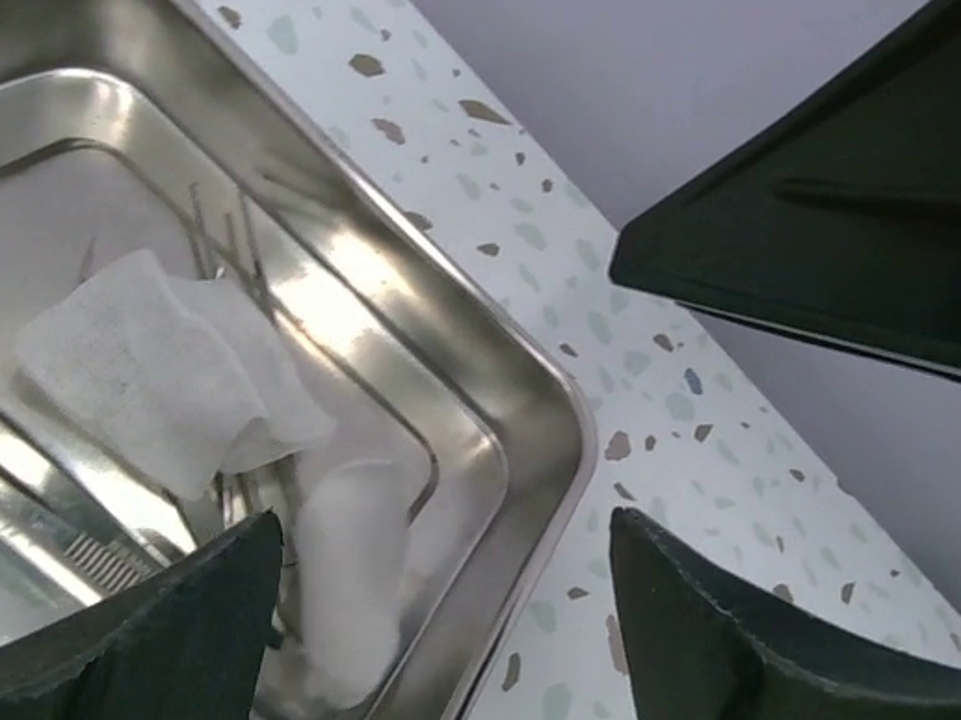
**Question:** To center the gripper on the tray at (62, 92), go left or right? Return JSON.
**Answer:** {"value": "left"}

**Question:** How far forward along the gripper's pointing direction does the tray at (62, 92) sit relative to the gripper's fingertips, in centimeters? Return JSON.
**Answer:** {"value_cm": 16.4}

